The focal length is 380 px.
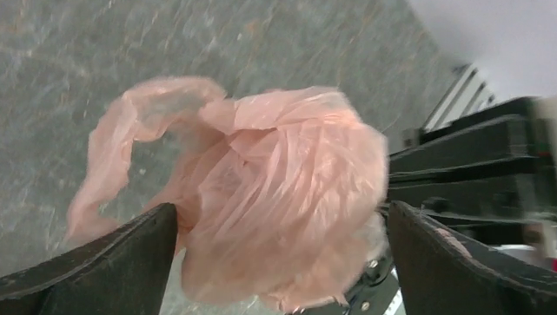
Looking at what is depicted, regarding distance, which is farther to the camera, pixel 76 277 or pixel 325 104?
pixel 325 104

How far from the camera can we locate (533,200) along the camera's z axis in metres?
0.17

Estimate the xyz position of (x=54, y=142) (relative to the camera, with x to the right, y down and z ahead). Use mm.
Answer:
(-202, -13, 340)

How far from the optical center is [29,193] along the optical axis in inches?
12.85

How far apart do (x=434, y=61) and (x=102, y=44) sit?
1.582 ft

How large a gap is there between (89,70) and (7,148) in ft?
0.33

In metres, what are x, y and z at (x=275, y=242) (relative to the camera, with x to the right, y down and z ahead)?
(-0.001, 0.032, 0.140)

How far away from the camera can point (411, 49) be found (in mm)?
573

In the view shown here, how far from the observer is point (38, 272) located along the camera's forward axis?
83 mm

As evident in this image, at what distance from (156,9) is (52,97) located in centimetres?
13.8

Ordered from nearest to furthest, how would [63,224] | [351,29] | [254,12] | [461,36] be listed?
[63,224]
[254,12]
[351,29]
[461,36]

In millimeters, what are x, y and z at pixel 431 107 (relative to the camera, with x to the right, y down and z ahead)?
(238, -79, 580)

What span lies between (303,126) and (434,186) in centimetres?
8.8

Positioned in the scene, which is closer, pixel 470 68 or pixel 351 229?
pixel 351 229

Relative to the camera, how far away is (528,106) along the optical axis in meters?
0.17

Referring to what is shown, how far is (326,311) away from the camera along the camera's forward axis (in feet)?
1.47

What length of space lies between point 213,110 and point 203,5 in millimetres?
316

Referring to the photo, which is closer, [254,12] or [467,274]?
[467,274]

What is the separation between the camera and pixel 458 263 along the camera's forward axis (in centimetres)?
8.6

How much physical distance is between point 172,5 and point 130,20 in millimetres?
48

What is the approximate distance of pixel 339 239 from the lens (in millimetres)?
146

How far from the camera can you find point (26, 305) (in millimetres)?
62

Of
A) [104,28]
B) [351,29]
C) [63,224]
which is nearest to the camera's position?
[63,224]
